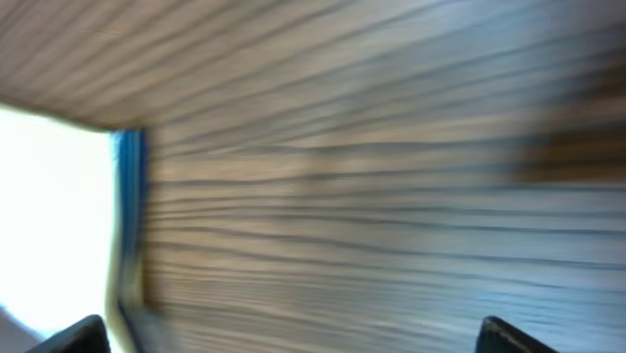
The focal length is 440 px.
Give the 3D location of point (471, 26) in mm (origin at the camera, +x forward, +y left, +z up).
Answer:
(113, -40, 38)

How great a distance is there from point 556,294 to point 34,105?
0.789ft

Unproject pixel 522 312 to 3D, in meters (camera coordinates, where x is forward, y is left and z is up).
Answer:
(0.133, -0.063, -0.041)

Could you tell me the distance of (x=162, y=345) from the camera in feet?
0.77

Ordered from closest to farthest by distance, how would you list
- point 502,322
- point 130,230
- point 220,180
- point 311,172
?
point 502,322, point 311,172, point 220,180, point 130,230

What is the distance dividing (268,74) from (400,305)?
0.298ft

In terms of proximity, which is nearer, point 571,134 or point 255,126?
point 571,134

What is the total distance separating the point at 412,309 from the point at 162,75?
12.6cm

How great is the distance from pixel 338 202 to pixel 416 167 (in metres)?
0.03

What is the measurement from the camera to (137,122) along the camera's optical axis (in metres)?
0.18

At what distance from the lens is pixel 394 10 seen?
0.393 feet

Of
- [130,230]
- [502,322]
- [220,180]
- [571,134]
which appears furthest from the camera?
[130,230]

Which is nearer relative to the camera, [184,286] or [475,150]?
[475,150]

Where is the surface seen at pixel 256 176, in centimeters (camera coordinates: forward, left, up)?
(16.2, 2.1, 0.0)

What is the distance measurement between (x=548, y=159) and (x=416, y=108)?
0.04 m

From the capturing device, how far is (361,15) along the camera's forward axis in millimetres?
124

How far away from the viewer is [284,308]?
0.588 feet

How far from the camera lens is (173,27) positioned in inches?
6.14

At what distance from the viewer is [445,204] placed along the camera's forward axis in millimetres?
132

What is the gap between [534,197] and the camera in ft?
0.39

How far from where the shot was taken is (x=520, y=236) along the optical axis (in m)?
0.12

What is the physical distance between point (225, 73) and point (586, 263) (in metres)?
0.12

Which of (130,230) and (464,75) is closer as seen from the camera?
(464,75)
